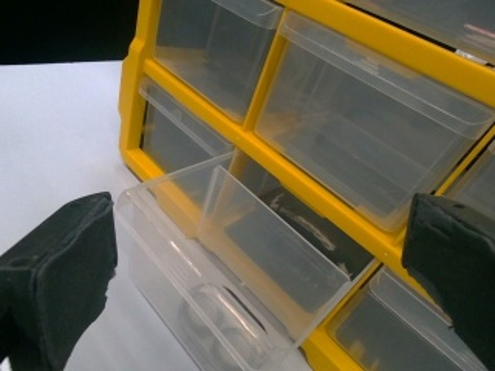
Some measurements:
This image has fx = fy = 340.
Starting from the centre of the picture, which direction leads away from the drawer at pixel (373, 127), right or left?
left
Suppose the left side of the image were blacked out. Would the drawer at pixel (373, 127) be hidden?
no
